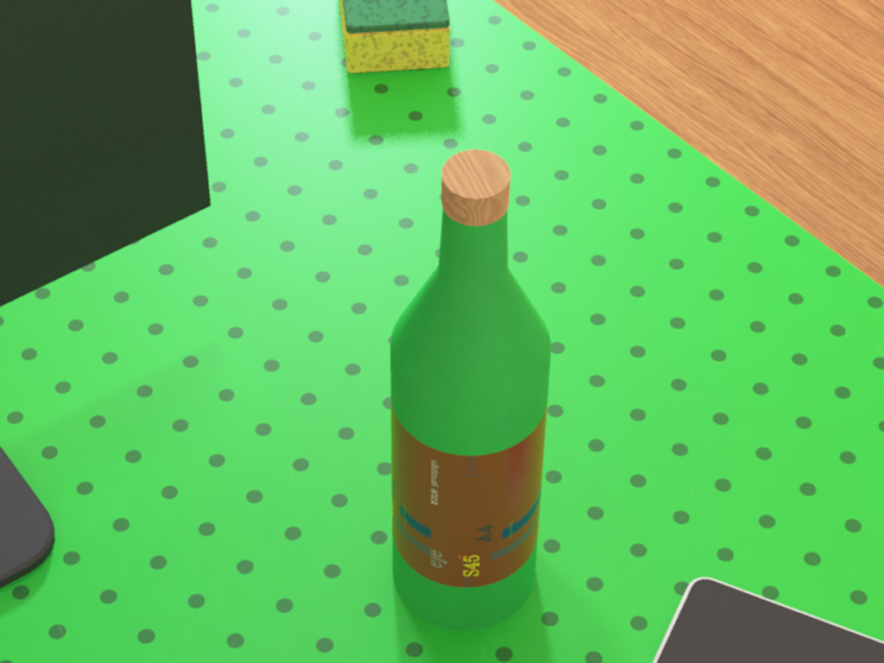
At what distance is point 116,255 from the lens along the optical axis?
1368 millimetres

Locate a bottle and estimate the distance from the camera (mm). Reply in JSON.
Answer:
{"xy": [468, 415], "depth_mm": 1061}

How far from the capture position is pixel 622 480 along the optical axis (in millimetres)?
1263

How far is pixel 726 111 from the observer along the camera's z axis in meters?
2.408

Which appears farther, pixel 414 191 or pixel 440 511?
pixel 414 191

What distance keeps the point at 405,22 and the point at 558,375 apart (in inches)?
10.69

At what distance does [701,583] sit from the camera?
3.968 feet

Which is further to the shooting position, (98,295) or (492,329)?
(98,295)

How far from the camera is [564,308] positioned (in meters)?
1.344

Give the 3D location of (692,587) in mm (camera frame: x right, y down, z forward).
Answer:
(132, 135, 1208)

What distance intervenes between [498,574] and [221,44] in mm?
480

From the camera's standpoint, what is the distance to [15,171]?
3.719 ft

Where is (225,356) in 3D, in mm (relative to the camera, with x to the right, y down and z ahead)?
(-124, 15, 1318)

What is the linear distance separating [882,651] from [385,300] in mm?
358

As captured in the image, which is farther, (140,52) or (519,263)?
(519,263)

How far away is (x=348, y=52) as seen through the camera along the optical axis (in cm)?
145.8

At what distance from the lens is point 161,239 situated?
1377 mm

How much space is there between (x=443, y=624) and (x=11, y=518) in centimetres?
24.0
